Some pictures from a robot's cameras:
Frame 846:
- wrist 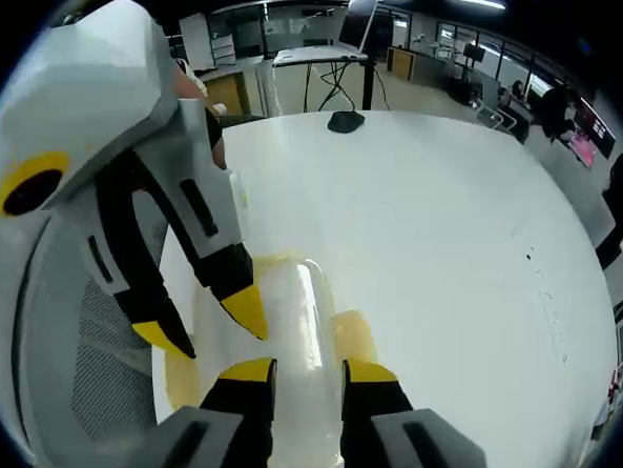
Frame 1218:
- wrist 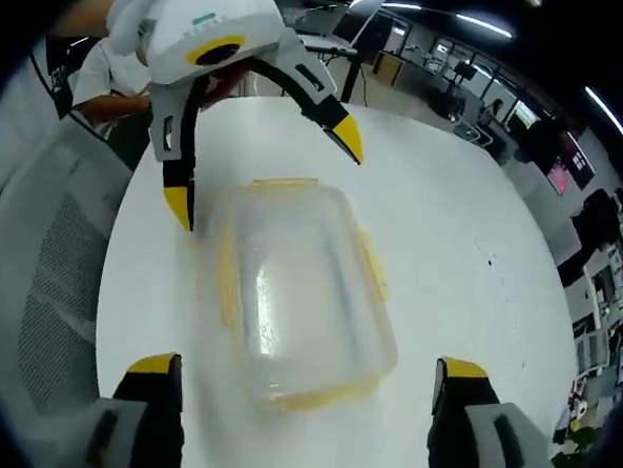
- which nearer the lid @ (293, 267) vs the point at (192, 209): the point at (192, 209)
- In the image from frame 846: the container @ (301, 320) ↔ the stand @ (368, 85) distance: 83.4 cm
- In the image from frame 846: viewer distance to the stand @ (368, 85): 68.3 cm
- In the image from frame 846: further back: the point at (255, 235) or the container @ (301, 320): the point at (255, 235)
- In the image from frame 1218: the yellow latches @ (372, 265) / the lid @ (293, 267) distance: 9.4 cm
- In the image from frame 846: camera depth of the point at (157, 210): 31.6 cm
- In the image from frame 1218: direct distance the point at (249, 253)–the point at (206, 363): 12.4 cm
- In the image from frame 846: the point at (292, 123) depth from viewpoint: 47.6 cm
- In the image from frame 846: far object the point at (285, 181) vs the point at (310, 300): the point at (285, 181)
